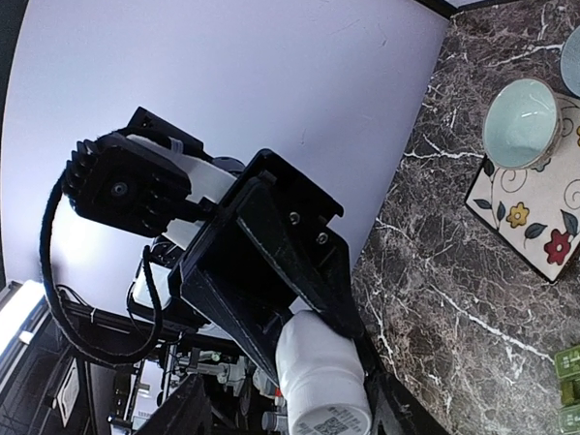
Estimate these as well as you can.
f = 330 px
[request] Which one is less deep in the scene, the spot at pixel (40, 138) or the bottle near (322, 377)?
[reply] the bottle near (322, 377)
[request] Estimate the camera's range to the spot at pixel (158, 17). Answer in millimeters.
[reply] around 568 mm
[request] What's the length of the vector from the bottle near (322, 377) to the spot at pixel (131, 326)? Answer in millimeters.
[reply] around 891 mm
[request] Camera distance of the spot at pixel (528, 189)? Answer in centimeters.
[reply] around 35.1 cm
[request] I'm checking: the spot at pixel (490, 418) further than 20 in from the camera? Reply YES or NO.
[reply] NO
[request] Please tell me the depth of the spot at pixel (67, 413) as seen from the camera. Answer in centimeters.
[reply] around 369.3 cm
